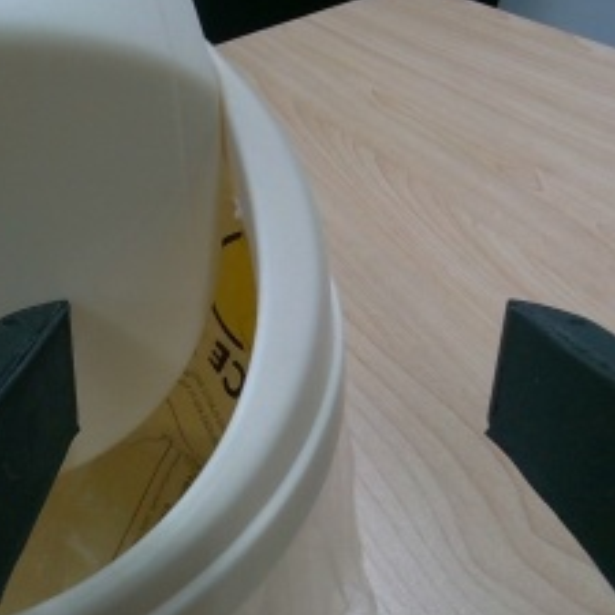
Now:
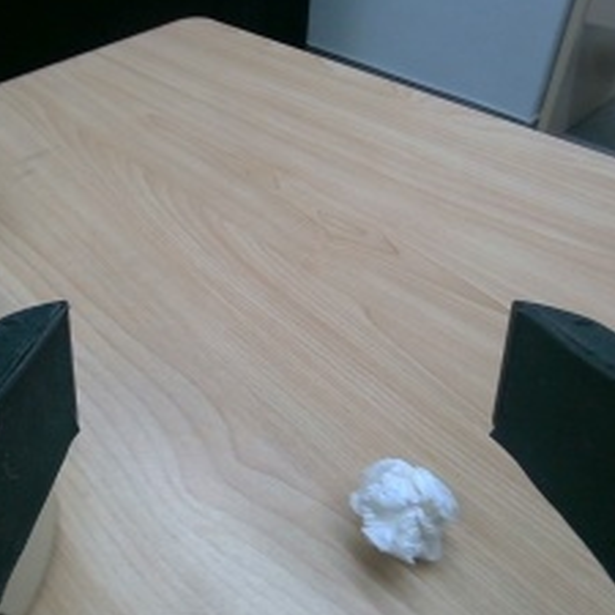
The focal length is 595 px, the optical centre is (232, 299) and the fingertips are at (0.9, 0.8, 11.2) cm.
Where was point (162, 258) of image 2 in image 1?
[409, 261]
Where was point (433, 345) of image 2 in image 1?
out of view
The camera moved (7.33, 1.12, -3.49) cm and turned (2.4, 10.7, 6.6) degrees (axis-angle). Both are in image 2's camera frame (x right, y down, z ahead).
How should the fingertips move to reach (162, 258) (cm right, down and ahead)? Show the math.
Match in image 1: (409, 261)
Lens distortion: small
Without the rotation = (409, 261) rotated by (-2.4, -10.7, -6.6) degrees = (289, 274)
Disparity in x = 289 - 162 = 127 px
Pixels from centre = 289 - 232 = 57 px
Depth = (focal length · move right - pixels from centre · move ahead) / disparity = (595 · 7.33 - 57 · (-3.49)) / 127 = (4361.35 - (-198.93)) / 127 = 4560.28 / 127 = 35.9 cm
Right of the camera = (x - centre x) · depth / focal length = (162 - 232) · 35.9 / 595 = -4.2 cm
Down from the camera = (y - centre y) · depth / focal length = (258 - 299) · 35.9 / 595 = -2.5 cm
Offset = (right, down, depth) - fingertips = (-4.2, -2.5, 35.9) - (0.9, 0.8, 11.2) = (-5.1, -3.3, 24.7) cm
Between the fingers? no
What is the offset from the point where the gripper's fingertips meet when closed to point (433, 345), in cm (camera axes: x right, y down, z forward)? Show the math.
Match in image 1: out of view, so can't triangulate
Estimated depth ≈ 29.5 cm
Right of the camera = (x - centre x) · depth / focal length = (433 - 232) · 29.5 / 595 = 10.0 cm
Down from the camera = (y - centre y) · depth / focal length = (345 - 299) · 29.5 / 595 = 2.3 cm
Offset = (right, down, depth) - fingertips = (10.0, 2.3, 29.5) - (0.9, 0.8, 11.2) = (9.1, 1.5, 18.3) cm
Between the fingers? no
